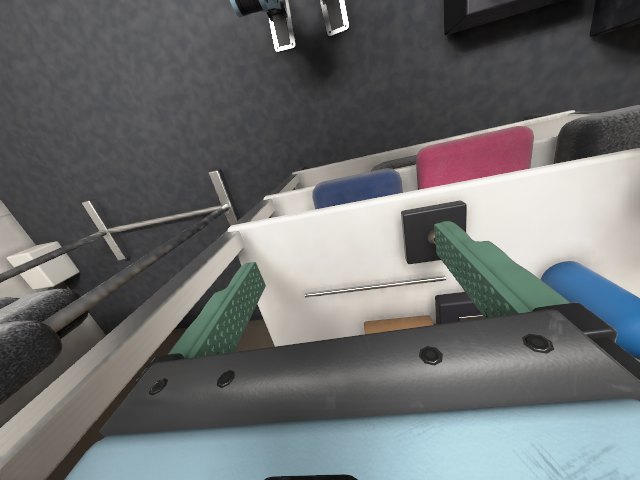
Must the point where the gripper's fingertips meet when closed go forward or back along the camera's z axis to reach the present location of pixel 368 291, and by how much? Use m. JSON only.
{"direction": "forward", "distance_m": 0.348}

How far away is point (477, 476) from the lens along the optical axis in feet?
0.111

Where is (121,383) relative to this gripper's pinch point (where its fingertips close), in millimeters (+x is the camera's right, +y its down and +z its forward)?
(-193, 118, 66)

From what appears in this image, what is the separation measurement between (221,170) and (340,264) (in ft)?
3.514

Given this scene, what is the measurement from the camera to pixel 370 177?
56.0 centimetres

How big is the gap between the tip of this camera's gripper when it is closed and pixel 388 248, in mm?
323

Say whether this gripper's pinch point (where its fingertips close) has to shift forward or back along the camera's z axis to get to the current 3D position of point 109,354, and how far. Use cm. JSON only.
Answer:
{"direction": "forward", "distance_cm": 6.2}

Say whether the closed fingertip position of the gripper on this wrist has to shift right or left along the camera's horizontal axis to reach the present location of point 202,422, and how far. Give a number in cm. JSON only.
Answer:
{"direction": "left", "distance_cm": 4.0}

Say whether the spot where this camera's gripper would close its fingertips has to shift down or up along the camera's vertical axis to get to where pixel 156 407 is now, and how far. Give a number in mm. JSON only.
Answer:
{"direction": "down", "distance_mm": 31}

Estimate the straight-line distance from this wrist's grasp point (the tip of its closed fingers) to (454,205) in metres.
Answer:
0.319

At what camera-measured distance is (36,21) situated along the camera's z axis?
109.2 cm

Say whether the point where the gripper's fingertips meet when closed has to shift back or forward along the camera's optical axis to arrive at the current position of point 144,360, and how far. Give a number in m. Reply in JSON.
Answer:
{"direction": "forward", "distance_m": 0.090}

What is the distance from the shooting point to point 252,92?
44.40 inches

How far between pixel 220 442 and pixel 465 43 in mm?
1395

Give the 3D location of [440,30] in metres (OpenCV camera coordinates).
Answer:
(0.485, -0.843, 0.970)

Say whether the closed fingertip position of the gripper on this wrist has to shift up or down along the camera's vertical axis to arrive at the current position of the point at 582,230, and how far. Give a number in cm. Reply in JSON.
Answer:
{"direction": "up", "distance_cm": 2.7}

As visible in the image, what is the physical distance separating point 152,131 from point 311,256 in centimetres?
129.2

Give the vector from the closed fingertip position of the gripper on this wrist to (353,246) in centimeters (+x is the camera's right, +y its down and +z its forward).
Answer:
(5.0, 0.1, 30.7)

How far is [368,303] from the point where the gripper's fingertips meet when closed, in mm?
392

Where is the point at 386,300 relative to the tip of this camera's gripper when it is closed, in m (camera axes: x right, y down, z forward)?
(0.125, 0.116, 0.353)
